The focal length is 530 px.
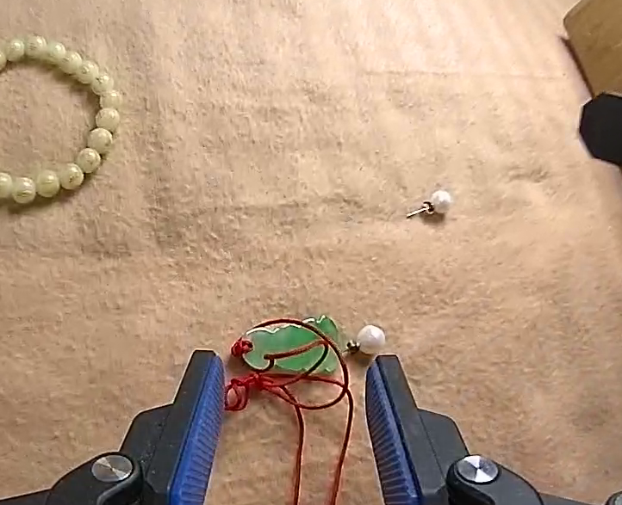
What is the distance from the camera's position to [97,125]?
0.151 m

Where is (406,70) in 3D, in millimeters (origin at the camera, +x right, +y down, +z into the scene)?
(41, -77, 214)

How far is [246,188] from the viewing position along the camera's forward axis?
0.167 meters

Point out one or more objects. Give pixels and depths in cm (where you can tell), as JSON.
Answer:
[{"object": "green pendant", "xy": [295, 350], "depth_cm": 15.2}, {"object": "bead bracelet", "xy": [31, 118]}, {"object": "tan blanket", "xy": [203, 77], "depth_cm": 17.4}]

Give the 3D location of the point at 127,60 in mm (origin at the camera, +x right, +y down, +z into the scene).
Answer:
(-63, -66, 166)

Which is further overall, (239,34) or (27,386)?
(239,34)

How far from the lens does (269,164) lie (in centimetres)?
17.3

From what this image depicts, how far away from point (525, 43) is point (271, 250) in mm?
200

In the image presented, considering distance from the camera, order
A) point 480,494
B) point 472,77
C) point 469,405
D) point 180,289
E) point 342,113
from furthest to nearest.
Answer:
point 472,77
point 342,113
point 469,405
point 180,289
point 480,494

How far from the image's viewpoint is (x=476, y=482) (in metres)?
0.076

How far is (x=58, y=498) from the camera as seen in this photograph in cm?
6.8

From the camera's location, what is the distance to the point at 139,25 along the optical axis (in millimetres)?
172

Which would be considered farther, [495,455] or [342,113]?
[342,113]

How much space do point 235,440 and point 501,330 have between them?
0.104 m

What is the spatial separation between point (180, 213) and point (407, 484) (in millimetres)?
106

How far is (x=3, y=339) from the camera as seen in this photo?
0.124m

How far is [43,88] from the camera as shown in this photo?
15.1 centimetres

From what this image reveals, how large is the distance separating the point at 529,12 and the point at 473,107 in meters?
0.116
